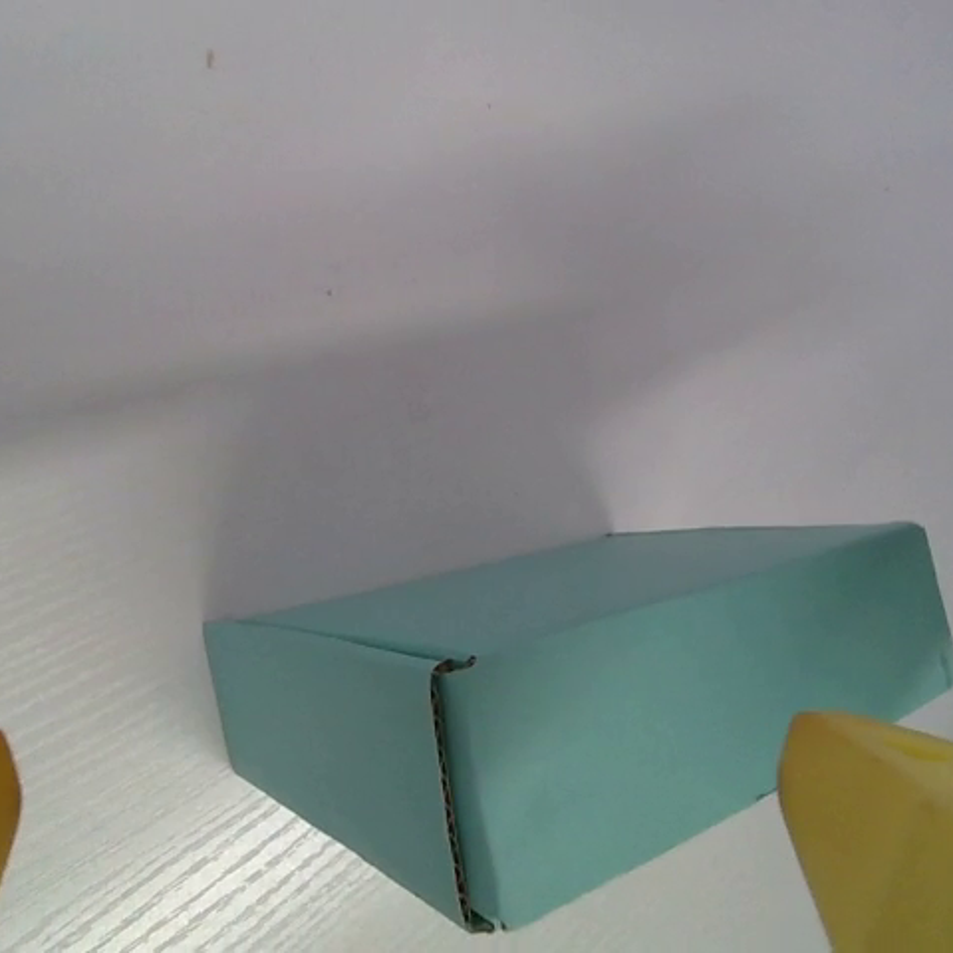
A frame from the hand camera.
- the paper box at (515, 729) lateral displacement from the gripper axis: right: 0.02m
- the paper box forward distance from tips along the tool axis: 0.02m
